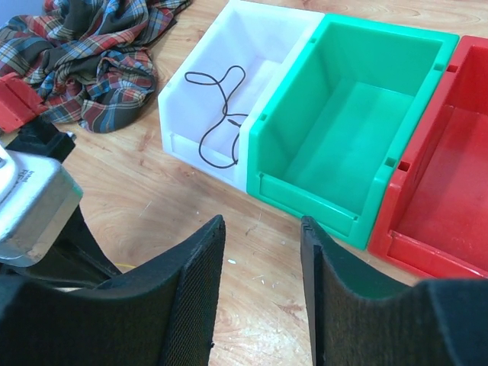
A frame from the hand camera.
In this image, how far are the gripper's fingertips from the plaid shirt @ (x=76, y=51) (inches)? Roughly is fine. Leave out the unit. 17
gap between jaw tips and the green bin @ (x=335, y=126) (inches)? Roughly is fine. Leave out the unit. 9
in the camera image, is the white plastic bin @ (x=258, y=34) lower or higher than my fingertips higher
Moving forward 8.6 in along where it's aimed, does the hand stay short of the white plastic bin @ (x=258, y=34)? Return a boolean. true
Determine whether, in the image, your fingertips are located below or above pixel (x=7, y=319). above
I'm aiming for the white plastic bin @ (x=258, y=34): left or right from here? left
